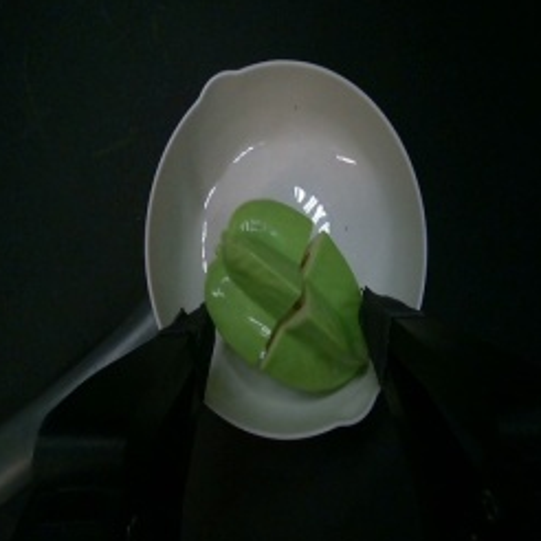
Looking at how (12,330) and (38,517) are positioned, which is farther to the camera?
(12,330)

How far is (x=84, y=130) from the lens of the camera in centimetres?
18.3

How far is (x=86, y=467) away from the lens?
7.0cm

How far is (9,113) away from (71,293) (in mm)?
81

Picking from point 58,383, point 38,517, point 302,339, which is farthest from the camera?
point 58,383

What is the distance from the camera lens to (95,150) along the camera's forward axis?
18.2 centimetres

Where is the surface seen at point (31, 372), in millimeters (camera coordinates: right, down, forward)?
(-119, 38, 171)

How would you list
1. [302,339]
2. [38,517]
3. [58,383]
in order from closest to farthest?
[38,517] < [302,339] < [58,383]

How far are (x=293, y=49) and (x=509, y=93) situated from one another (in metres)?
0.125

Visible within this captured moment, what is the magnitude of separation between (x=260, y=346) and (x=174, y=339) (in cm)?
3.7

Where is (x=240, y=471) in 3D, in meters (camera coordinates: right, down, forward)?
(-0.015, 0.075, 0.171)

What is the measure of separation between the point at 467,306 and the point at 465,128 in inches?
2.95

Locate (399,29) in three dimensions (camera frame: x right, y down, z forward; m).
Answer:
(0.073, -0.103, 0.195)

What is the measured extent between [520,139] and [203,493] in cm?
22.4

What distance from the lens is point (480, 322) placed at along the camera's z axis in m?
0.183

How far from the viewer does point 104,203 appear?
17.9 centimetres

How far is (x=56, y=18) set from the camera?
0.615 feet

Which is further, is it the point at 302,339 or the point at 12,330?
the point at 12,330

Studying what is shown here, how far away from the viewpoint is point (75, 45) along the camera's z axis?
18.7 centimetres

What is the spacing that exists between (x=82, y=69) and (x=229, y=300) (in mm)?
134

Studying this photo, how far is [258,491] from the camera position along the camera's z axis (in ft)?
0.560

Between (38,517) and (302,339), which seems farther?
(302,339)

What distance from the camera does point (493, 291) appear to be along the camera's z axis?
0.184 metres
